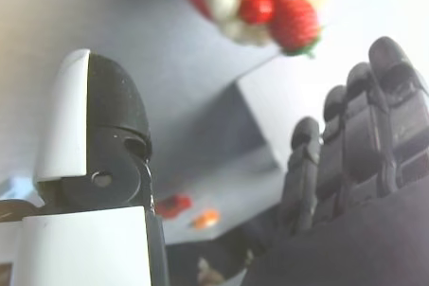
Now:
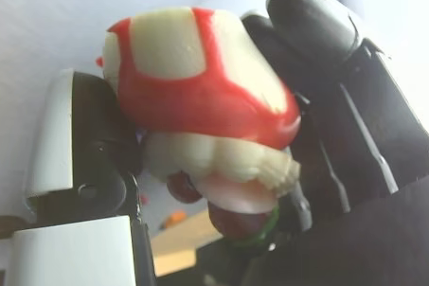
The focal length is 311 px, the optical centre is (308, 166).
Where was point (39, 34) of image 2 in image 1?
[168, 37]
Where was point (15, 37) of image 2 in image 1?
[141, 37]
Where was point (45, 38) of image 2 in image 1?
[173, 42]
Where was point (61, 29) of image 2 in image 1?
[193, 34]
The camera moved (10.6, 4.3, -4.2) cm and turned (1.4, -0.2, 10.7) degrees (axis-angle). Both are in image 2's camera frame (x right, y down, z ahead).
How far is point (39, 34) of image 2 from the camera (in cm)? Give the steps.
Match in image 1: (168, 37)
Lens distortion: too large to triangulate
Depth ≈ 22.7 cm
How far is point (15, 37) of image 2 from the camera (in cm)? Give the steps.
Match in image 1: (141, 37)
Lens distortion: too large to triangulate
Depth ≈ 21.8 cm
